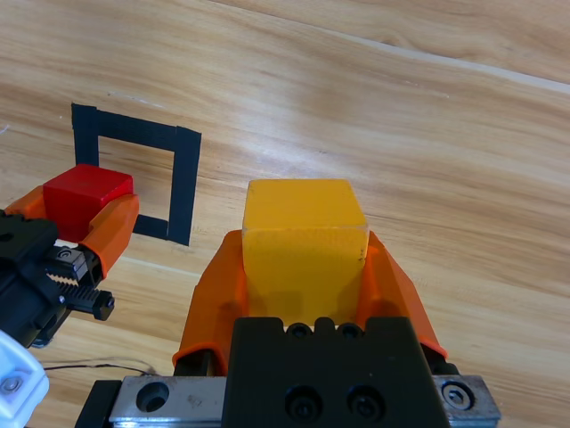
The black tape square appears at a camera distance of 27.0 centimeters.
